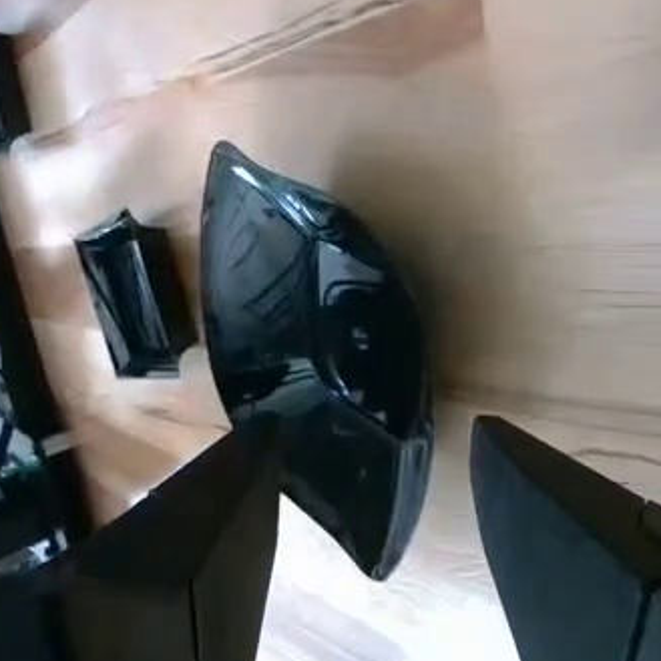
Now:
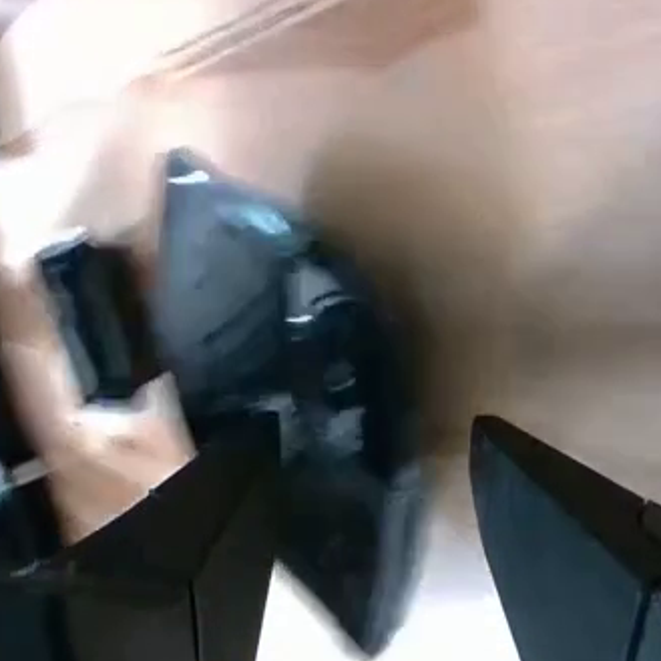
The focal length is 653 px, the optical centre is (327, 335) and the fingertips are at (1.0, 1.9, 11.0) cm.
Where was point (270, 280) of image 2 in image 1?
[303, 257]
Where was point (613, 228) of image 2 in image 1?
[596, 213]
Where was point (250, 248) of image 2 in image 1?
[286, 228]
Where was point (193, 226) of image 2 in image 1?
[234, 210]
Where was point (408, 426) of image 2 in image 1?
[422, 384]
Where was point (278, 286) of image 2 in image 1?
[310, 262]
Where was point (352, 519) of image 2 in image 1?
[377, 455]
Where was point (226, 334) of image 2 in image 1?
[261, 303]
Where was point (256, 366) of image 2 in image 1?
[286, 329]
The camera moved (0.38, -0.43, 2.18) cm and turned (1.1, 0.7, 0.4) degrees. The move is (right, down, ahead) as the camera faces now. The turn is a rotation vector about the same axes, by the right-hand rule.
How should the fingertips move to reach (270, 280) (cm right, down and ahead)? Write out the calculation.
In image 1: (303, 257)
Lens distortion: small
With the camera's turn undone = (303, 257) rotated by (-1.1, -0.7, -0.4) degrees = (295, 270)
Shift in x = 295 - 270 = 25 px
Pixels from centre = 295 - 327 = -32 px
Depth = (focal length * move right - pixels from centre * move ahead) / shift = (653 * 0.38 - (-32) * 2.18) / 25 = (248.14 - (-69.76)) / 25 = 317.9 / 25 = 12.7 cm
Right of the camera = (x - centre x) * depth / focal length = (270 - 327) * 12.7 / 653 = -1.1 cm
Down from the camera = (y - centre y) * depth / focal length = (280 - 335) * 12.7 / 653 = -1.1 cm
Offset = (right, down, depth) - fingertips = (-1.1, -1.1, 12.7) - (1.0, 1.9, 11.0) = (-2.1, -3.0, 1.7) cm
Between the fingers? no
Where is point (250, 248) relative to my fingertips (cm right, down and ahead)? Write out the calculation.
In image 1: (286, 228)
Lens distortion: small
With the camera's turn undone = (286, 228) rotated by (-1.1, -0.7, -0.4) degrees = (277, 241)
Shift in x = 277 - 250 = 27 px
Pixels from centre = 277 - 327 = -50 px
Depth = (focal length * move right - pixels from centre * move ahead) / shift = (653 * 0.38 - (-50) * 2.18) / 27 = (248.14 - (-109)) / 27 = 357.14 / 27 = 13.2 cm
Right of the camera = (x - centre x) * depth / focal length = (250 - 327) * 13.2 / 653 = -1.6 cm
Down from the camera = (y - centre y) * depth / focal length = (248 - 335) * 13.2 / 653 = -1.8 cm
Offset = (right, down, depth) - fingertips = (-1.6, -1.8, 13.2) - (1.0, 1.9, 11.0) = (-2.6, -3.7, 2.2) cm
Between the fingers? no
